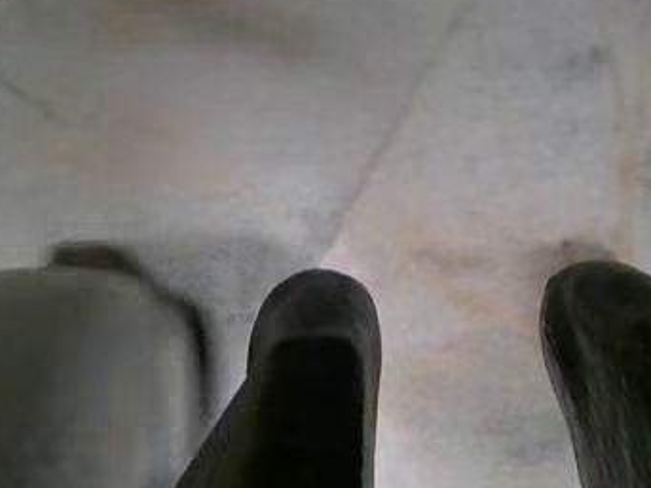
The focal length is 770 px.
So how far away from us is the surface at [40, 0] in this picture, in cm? The depth is 60.8 cm.
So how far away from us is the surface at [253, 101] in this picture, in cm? The depth is 62.3 cm.
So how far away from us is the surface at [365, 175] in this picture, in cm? The depth is 63.3 cm.
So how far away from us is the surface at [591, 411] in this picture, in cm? The depth is 8.2 cm.
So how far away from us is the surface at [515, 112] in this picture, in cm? The depth is 64.8 cm.
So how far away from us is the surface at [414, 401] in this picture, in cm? The depth is 63.8 cm.
